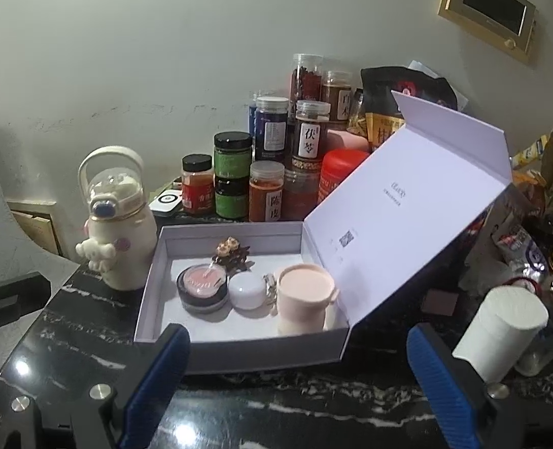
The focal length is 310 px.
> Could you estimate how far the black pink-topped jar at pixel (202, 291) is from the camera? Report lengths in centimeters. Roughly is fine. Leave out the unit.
37
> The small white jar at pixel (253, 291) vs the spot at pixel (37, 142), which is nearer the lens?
small white jar at pixel (253, 291)
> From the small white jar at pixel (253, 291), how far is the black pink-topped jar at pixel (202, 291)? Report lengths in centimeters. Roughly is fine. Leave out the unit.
6
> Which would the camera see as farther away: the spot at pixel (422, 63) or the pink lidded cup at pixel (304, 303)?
spot at pixel (422, 63)
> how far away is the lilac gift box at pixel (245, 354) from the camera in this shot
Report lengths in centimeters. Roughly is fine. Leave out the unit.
30
